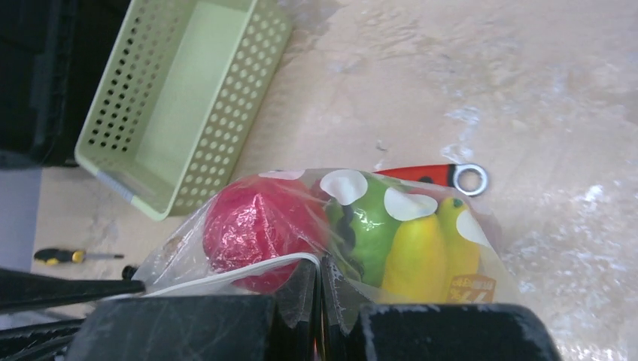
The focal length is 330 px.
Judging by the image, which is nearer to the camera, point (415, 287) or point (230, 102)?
point (415, 287)

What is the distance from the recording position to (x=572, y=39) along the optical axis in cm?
28.9

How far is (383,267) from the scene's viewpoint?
0.165 metres

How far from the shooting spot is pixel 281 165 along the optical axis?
1.320ft

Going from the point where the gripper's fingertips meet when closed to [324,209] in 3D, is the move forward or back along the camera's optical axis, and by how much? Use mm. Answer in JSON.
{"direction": "forward", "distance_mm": 29}

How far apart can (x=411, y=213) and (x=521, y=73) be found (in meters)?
0.226

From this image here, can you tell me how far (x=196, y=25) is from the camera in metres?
0.487

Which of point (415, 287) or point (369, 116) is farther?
point (369, 116)

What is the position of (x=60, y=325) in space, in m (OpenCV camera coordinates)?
(-0.112, 0.060, 0.137)

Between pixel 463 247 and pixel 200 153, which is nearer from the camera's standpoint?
pixel 463 247

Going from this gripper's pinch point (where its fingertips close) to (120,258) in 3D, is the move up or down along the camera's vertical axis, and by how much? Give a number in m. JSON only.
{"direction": "down", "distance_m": 0.080}

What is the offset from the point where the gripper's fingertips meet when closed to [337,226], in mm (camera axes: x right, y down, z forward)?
(9, -14, 24)

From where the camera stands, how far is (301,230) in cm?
16.2

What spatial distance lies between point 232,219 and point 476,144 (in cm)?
24.7

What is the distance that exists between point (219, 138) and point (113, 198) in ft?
0.917

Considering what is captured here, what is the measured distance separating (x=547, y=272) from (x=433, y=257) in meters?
0.183

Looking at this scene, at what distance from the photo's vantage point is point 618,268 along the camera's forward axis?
26.0 centimetres

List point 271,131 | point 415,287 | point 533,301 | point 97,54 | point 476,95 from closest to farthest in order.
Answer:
point 415,287
point 533,301
point 476,95
point 271,131
point 97,54

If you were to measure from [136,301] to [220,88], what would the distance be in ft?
1.137

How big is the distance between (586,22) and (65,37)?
60.3cm

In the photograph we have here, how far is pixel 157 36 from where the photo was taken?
0.465m

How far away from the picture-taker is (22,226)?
61.0 centimetres

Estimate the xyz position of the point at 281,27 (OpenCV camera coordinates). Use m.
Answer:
(-0.052, -0.190, 0.393)

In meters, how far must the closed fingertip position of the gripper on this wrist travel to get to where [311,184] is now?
0.054

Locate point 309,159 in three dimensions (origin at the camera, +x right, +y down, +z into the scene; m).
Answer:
(-0.018, -0.029, 0.386)

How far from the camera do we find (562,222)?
27.8 centimetres

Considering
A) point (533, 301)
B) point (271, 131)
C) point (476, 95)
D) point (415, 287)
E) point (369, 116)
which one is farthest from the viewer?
point (271, 131)
